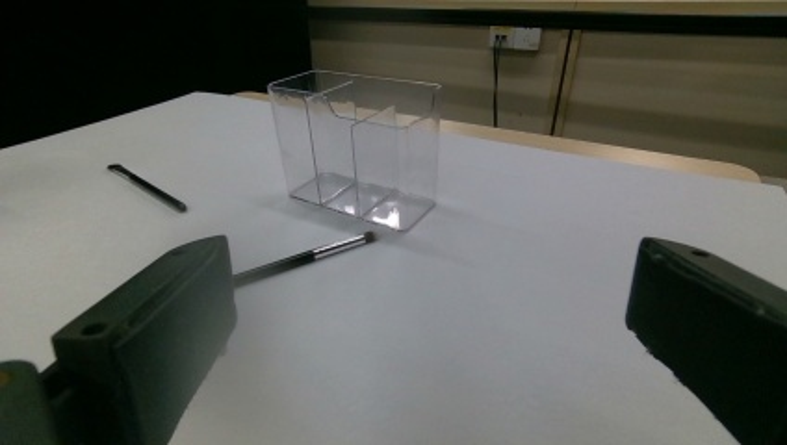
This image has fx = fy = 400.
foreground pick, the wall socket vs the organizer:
the organizer
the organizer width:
13.0 cm
